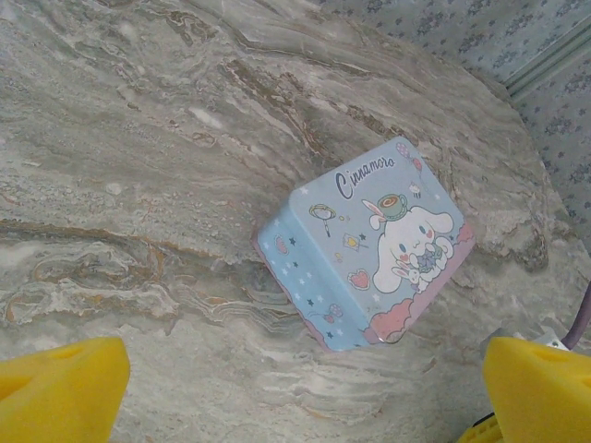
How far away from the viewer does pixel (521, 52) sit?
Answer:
~731 millimetres
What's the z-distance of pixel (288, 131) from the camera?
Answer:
~387 millimetres
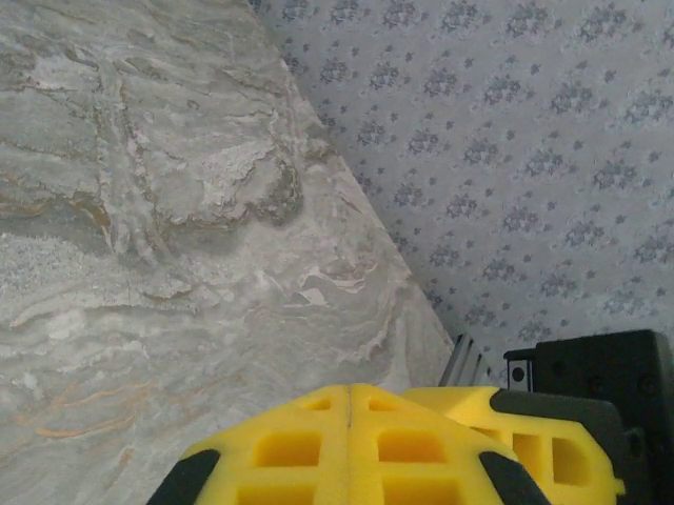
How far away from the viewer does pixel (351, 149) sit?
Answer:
~648 millimetres
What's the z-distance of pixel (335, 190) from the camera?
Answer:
~573 millimetres
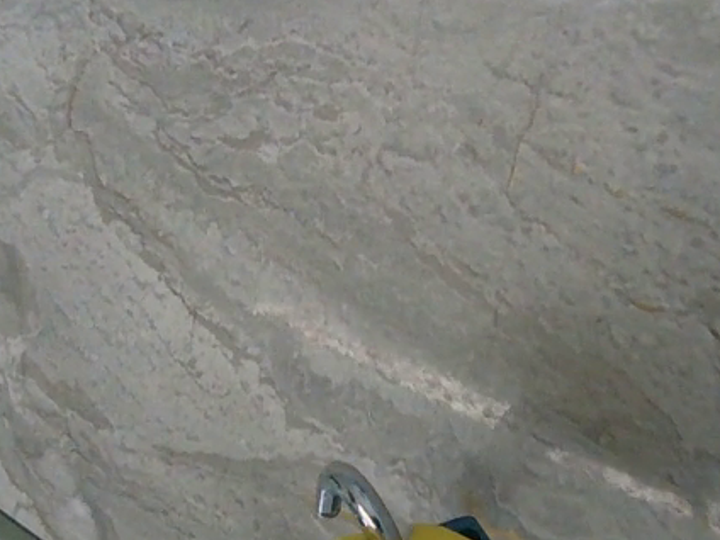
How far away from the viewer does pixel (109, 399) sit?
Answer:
~180 millimetres
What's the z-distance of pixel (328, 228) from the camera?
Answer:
~141 millimetres
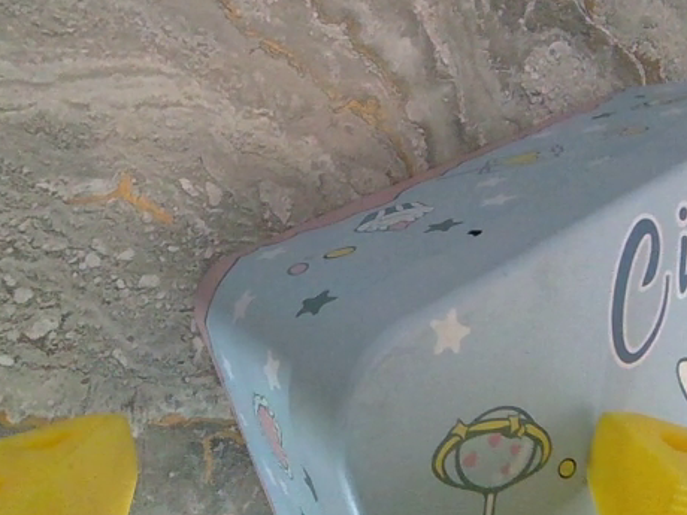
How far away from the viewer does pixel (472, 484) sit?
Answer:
~80 millimetres
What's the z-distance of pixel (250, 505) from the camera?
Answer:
~149 millimetres
